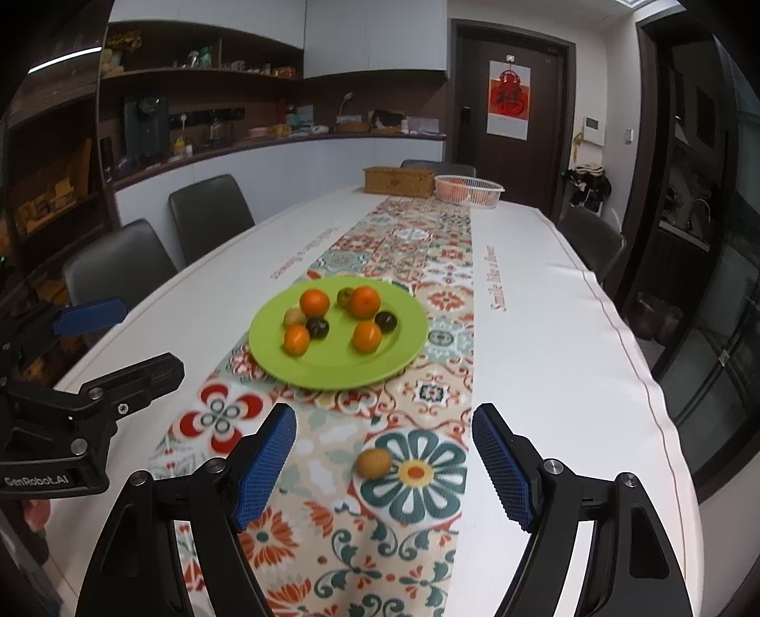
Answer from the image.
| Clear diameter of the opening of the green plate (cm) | 19.5 |
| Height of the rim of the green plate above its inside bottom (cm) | 1.6 |
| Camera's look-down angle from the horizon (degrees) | 34 |
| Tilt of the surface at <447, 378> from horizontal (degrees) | 1 |
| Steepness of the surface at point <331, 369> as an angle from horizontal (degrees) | 20 |
